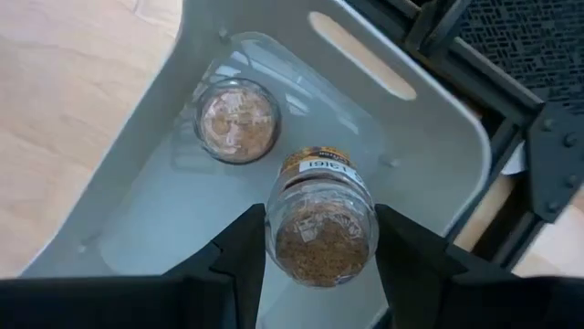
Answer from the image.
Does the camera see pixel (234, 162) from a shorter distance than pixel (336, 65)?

Yes.

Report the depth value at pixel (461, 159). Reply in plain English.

Along the camera's viewing axis, pixel (461, 159) is 13.6cm out.

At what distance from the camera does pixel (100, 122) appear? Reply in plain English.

Measured from the camera, pixel (100, 122) is 17.6cm away.

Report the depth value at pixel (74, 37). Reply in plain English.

Looking through the camera, pixel (74, 37) is about 16.6cm away.

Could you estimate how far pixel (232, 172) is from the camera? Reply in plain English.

Relative to the camera, pixel (232, 172) sits at a depth of 19.0cm.

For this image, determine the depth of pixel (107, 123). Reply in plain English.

Pixel (107, 123) sits 17.6cm from the camera.

